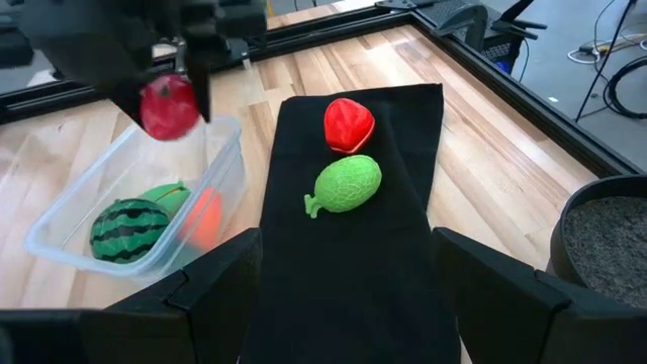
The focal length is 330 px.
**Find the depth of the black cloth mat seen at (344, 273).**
28.0 centimeters

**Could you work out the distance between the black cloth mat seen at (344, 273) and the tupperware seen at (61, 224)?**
23.6 centimeters

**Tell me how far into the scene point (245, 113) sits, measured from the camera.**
47.0 centimeters

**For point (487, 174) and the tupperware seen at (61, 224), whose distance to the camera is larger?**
point (487, 174)

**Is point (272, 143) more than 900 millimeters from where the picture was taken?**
no

